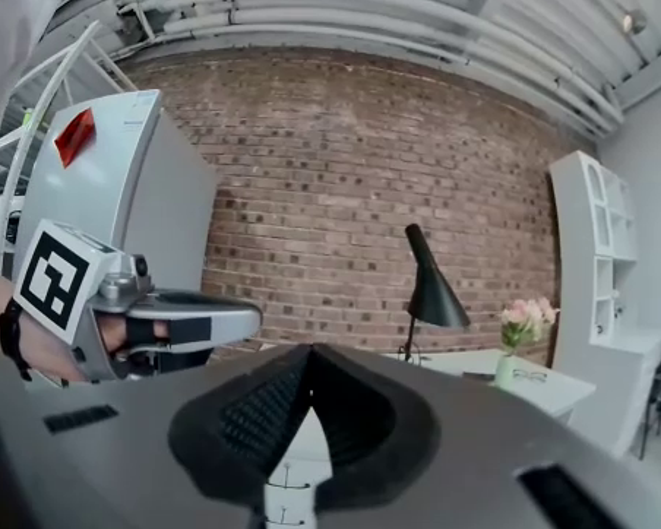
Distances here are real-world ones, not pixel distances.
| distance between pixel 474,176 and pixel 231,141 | 55 inches |
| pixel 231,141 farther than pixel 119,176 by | 25 inches |
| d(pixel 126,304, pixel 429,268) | 22 inches |
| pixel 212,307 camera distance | 6 inches |
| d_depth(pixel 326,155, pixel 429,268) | 20 inches |
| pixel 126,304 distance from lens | 5 inches |
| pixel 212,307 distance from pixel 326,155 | 42 inches |
